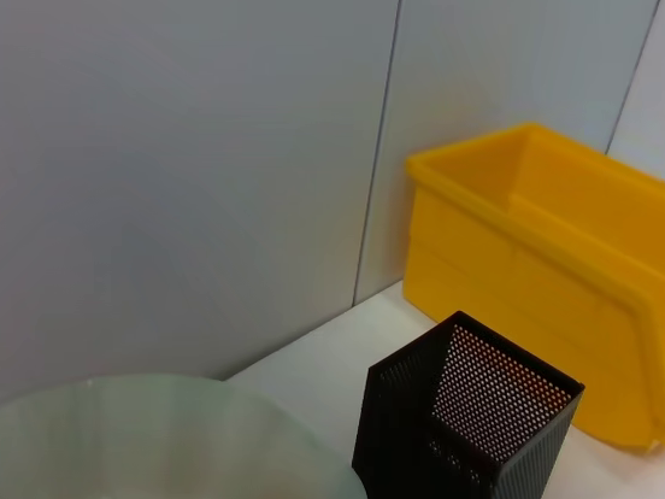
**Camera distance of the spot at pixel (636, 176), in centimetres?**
Around 51.6 cm.

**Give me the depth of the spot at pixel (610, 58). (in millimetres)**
Around 684 mm.

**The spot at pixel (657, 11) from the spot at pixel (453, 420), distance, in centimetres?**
Around 51.5 cm.

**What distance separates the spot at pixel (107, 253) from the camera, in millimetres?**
Around 357 mm.

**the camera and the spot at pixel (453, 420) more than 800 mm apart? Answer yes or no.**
No.

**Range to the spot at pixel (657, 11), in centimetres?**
Around 71.1 cm.

